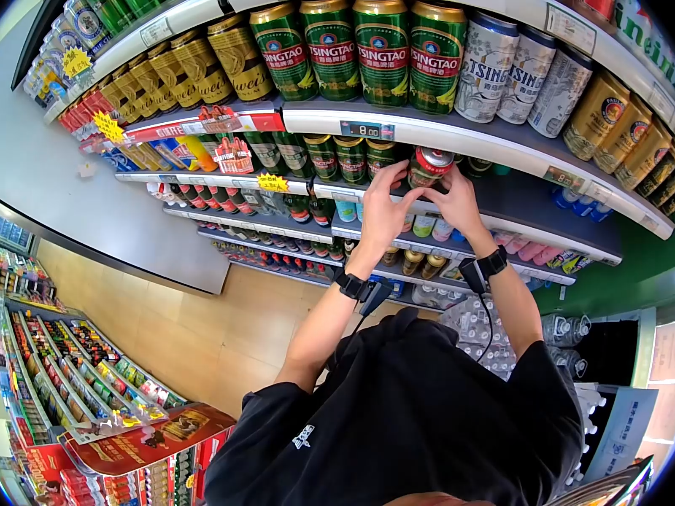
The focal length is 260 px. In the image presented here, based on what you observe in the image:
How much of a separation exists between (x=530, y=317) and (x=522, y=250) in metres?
0.40

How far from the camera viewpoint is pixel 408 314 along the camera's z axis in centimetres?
65.6

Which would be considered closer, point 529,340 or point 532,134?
point 532,134

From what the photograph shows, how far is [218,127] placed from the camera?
1.303ft

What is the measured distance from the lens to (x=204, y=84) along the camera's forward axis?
12.95 inches

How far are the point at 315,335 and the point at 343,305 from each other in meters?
0.07

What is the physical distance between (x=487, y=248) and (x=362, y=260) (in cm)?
22.9

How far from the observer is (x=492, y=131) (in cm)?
30.0

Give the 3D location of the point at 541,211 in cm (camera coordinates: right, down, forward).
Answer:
(46.8, -9.4, 45.7)

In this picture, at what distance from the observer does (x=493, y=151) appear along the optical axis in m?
0.29

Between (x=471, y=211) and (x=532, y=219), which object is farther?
(x=532, y=219)

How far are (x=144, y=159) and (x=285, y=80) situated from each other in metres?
0.62

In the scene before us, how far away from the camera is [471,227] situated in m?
0.41

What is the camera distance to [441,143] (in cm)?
31.4

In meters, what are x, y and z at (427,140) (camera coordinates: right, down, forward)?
(0.125, -0.155, 0.323)

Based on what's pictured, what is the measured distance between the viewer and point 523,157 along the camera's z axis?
0.28 m

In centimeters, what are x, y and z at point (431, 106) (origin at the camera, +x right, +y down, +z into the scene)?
(13.3, -20.1, 30.3)

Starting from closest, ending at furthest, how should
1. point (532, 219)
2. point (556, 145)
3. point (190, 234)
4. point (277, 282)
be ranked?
point (556, 145) < point (532, 219) < point (190, 234) < point (277, 282)

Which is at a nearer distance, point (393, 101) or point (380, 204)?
point (393, 101)

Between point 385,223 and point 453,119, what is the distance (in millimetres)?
194

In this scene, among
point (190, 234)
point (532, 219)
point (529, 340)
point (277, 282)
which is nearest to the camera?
point (529, 340)

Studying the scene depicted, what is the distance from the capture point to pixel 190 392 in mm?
1582

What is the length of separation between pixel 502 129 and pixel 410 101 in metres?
0.14
